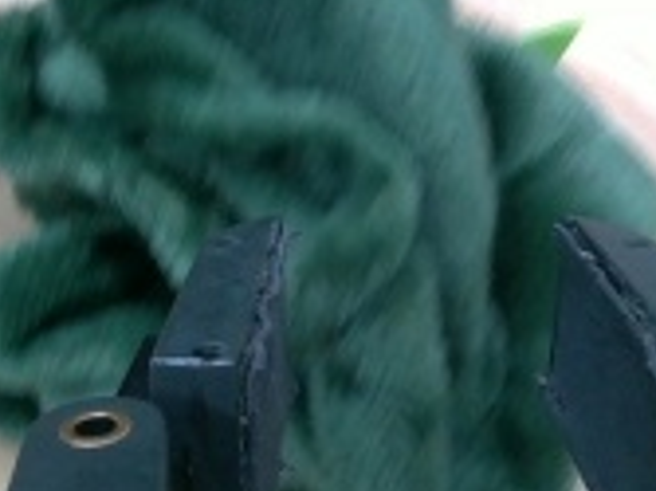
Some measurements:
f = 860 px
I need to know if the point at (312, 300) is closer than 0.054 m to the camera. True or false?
False.
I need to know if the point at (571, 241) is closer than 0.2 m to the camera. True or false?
True.
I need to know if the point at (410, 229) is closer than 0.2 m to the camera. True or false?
True.
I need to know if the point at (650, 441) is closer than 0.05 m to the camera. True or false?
False.
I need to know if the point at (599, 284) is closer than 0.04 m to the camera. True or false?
False.
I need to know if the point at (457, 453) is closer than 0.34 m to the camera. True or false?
True.
